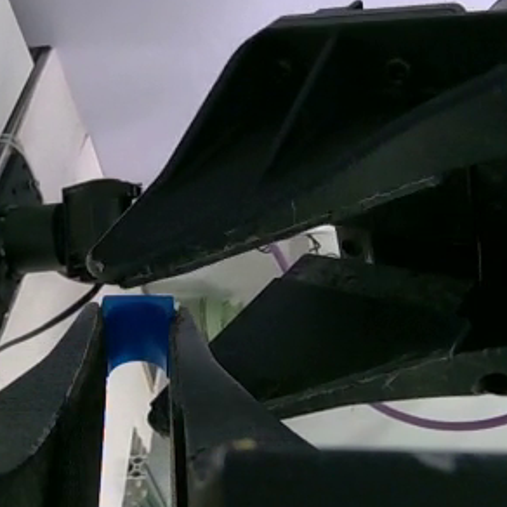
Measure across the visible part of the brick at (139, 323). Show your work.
Real size ≈ 1.4 cm
Opposite edges: (139, 296), (139, 362)
Size in the image = 362 - 296 = 66 px
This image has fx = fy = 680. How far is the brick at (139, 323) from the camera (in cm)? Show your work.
Depth = focal length · real size / size in the image = 680 · 1.4 / 66 = 14.4 cm
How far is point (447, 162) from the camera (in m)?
0.13
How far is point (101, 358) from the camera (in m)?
0.12
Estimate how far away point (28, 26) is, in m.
0.80
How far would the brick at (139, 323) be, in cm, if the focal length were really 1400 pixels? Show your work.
Depth = focal length · real size / size in the image = 1400 · 1.4 / 66 = 29.7 cm
